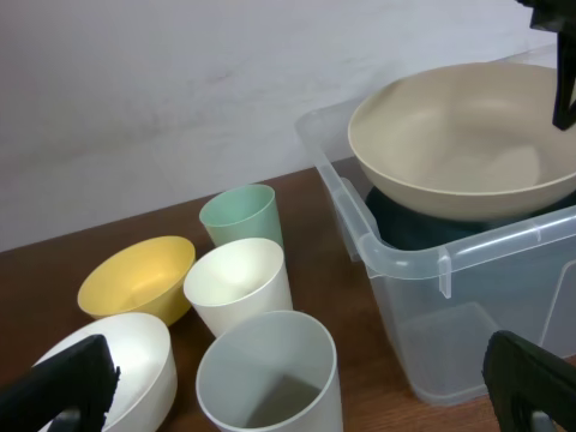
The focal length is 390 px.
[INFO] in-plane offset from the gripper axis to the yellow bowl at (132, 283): 19.0 centimeters to the left, 18.3 centimeters down.
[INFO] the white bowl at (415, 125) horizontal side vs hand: Right.
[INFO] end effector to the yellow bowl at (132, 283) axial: 28.2 centimeters.
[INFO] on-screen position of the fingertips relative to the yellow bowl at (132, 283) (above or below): Below.
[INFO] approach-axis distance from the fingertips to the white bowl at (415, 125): 30.5 centimeters.
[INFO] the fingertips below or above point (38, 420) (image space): Above.
